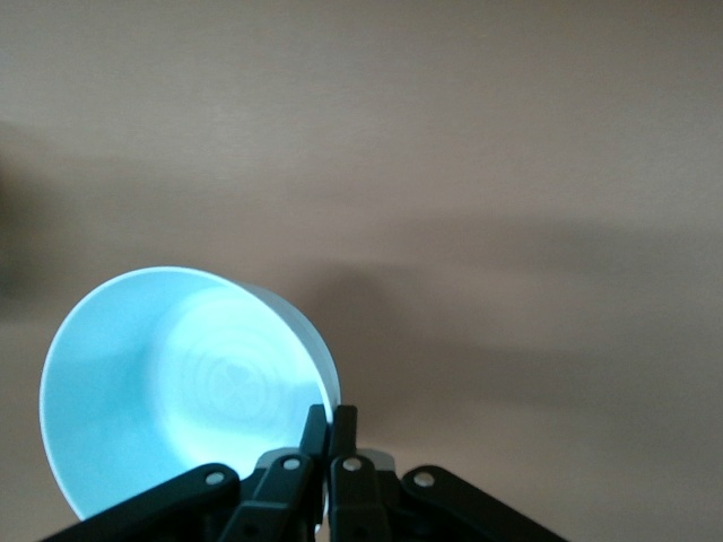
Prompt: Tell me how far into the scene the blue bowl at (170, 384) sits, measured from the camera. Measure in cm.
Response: around 19.3 cm

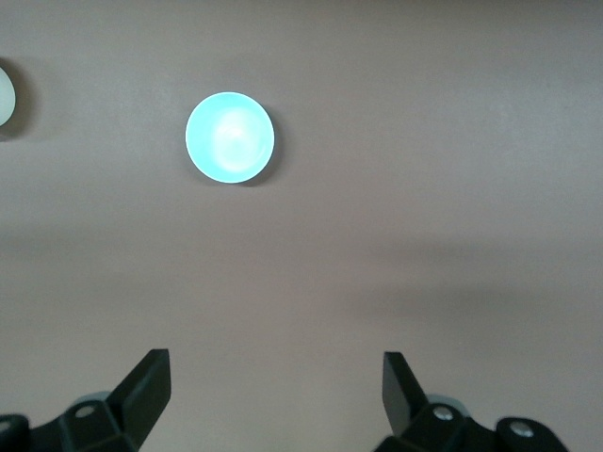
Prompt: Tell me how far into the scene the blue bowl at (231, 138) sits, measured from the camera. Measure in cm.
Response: around 52.6 cm

